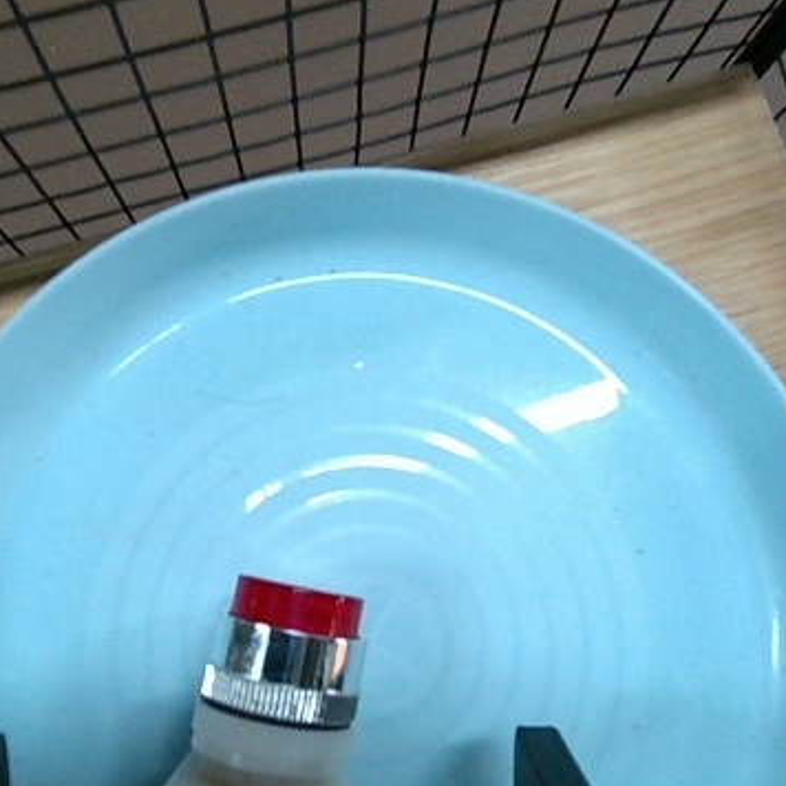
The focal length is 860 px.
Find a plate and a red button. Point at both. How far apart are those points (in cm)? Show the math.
Plate: pixel (418, 394), depth ≈ 17.6 cm
Red button: pixel (272, 603), depth ≈ 14.5 cm
Offset in the image plane ≈ 4.6 cm
Depth offset = 17.6 − 14.5 = 3.1 cm
Total distance = √(offset in the image plane² + depth offset²) = √(4.6² + 3.1²) = 5.5 cm
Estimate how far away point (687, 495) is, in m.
0.172
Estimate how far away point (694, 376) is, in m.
0.169
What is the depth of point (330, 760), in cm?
14.2
